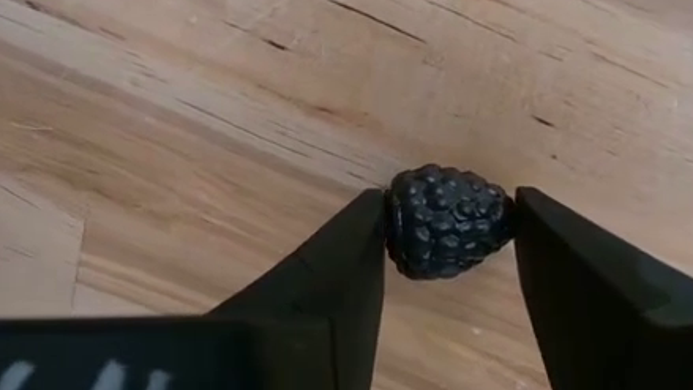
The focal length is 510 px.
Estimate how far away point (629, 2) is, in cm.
9.6
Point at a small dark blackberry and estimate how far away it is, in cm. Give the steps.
Pixel: (444, 221)
Edge pixels: (449, 168), (449, 277)
Size in the image = 277 - 168 = 109 px
Physical size ≈ 2.1 cm
Depth = focal length × physical size / size in the image = 510 × 2.1 / 109 = 9.8 cm
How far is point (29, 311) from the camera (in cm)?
14.0
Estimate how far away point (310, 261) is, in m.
0.07
